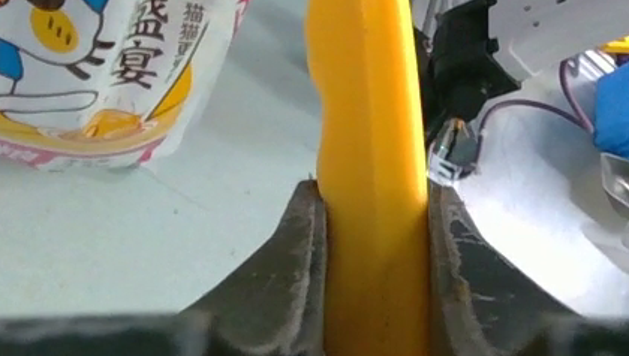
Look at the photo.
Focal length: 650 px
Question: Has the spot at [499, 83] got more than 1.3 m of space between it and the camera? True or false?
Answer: False.

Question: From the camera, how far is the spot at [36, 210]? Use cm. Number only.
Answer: 44.3

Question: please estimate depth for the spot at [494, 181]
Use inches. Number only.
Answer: 27.8

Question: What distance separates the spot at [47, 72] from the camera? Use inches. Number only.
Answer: 12.0

